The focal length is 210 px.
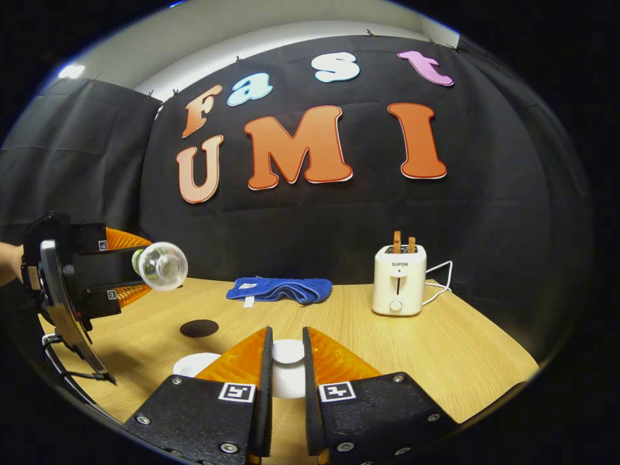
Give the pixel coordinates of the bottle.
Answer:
(163,265)

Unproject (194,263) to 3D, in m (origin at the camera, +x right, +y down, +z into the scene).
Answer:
(-0.507, 0.153, 0.795)

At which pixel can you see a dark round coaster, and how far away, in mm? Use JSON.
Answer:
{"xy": [199, 328], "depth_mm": 370}

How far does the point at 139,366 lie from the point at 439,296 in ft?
2.249

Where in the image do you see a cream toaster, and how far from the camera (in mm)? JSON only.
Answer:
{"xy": [399, 281], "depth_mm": 377}

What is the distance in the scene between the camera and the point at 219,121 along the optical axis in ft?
2.243

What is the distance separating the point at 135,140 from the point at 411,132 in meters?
1.386

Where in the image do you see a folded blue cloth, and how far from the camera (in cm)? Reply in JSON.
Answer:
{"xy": [279, 289], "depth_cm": 57.1}

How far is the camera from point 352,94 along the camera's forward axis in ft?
1.681

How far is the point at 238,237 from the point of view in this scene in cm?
72.2

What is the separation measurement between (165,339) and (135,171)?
1.078m

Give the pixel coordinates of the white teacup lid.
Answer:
(288,381)

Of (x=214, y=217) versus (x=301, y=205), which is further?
(x=214, y=217)

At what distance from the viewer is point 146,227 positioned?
33.81 inches

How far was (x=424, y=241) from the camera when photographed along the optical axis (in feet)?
1.748

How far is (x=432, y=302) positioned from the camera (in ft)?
1.374

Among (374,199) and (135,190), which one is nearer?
(374,199)

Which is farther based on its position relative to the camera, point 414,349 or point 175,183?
point 175,183

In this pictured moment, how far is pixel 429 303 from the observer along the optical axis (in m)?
0.414

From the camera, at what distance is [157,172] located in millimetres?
814

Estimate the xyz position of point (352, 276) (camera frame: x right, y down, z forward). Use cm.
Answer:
(13.8, 15.9, 63.8)

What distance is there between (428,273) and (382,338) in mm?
347

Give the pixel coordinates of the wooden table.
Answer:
(451,349)
